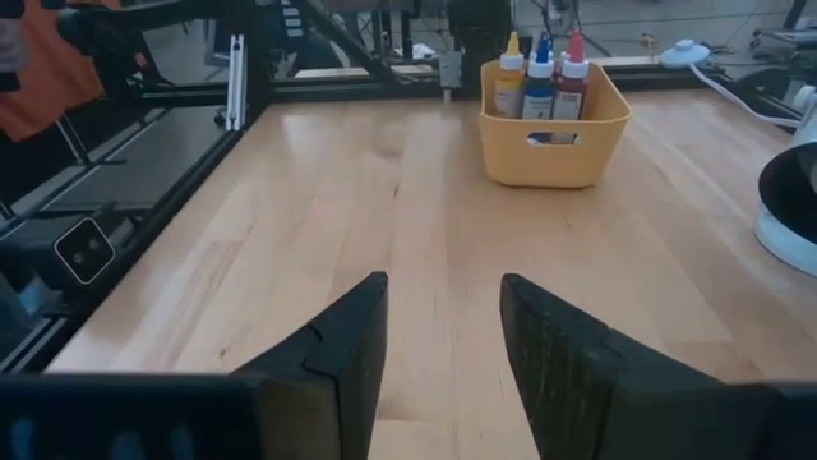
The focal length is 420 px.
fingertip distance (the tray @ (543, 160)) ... 336 mm.
